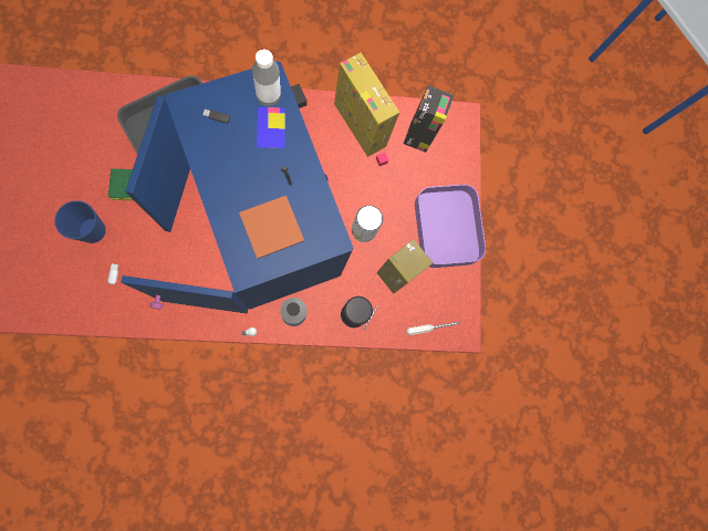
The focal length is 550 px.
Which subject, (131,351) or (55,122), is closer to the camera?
(55,122)

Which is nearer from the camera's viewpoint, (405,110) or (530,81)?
(405,110)

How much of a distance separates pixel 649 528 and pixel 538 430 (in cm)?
53.3

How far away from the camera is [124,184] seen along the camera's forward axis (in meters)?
1.366

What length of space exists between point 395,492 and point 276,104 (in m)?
1.445

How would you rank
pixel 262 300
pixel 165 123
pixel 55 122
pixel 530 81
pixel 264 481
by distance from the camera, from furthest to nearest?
pixel 530 81, pixel 264 481, pixel 55 122, pixel 262 300, pixel 165 123

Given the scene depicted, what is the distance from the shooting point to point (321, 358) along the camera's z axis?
2.022 m

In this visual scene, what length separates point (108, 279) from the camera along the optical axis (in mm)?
1332

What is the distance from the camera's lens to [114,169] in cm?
137.0

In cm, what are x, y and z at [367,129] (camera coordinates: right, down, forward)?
(3.4, -33.0, 135.0)

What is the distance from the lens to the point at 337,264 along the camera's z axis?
3.931ft

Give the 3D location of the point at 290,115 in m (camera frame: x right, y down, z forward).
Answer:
(-0.129, -0.303, 1.121)

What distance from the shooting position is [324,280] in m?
1.366

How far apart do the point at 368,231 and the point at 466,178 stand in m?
0.352

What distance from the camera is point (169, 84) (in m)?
1.395

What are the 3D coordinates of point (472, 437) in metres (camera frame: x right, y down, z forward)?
(0.435, 0.629, 2.025)

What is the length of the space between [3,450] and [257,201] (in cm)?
146.9

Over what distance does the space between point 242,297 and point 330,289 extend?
31.1 centimetres

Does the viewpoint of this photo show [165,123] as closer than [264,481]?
Yes

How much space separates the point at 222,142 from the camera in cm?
109.8

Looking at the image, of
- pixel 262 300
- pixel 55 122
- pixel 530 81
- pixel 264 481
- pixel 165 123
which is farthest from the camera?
pixel 530 81

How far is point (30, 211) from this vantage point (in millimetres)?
1357

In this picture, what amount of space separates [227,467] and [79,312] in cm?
86.9
